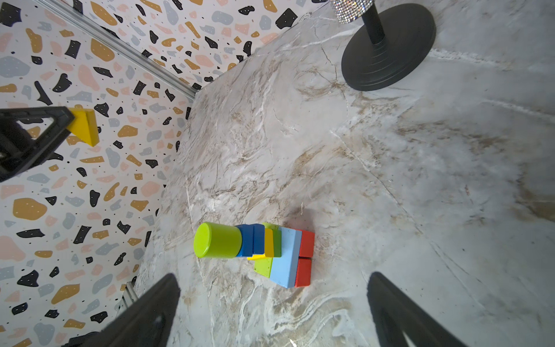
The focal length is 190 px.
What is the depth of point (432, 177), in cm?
19.5
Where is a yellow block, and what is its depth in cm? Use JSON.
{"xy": [83, 128], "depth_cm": 23.9}
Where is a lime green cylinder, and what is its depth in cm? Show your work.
Location: (218, 240)
Endpoints: (193, 239), (241, 240)
Size in the image = √((241 - 193)² + (240 - 239)²) = 48 px
Actual size ≈ 4.5 cm
Depth = focal length × actual size / size in the image = 190 × 4.5 / 48 = 17.8 cm
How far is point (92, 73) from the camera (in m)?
0.637
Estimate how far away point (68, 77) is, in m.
0.600
